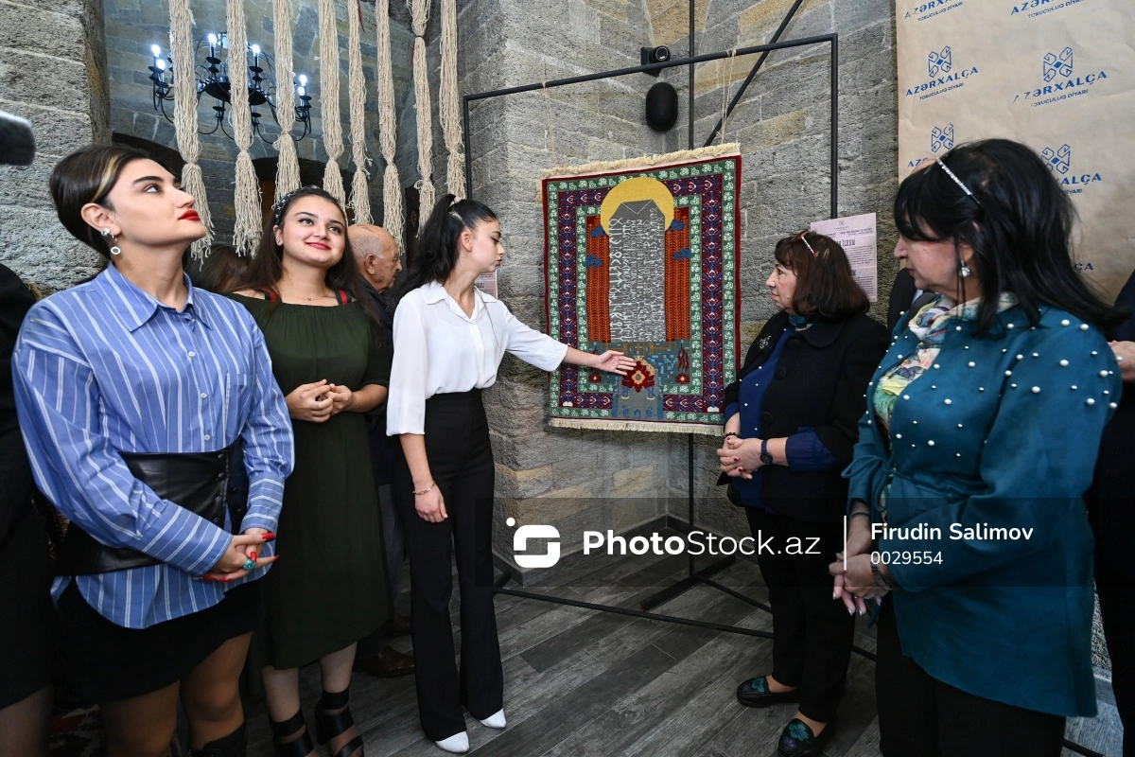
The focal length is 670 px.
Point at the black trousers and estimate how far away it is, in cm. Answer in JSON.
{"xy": [435, 570], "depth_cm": 184.1}
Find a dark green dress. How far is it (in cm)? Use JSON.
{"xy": [323, 489], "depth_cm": 168.0}
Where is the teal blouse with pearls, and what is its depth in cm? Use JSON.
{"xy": [993, 502], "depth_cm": 109.1}
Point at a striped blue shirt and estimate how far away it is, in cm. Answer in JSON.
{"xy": [148, 405], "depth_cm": 122.6}
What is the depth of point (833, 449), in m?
1.702
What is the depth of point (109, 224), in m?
1.268
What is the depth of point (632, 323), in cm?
251.4
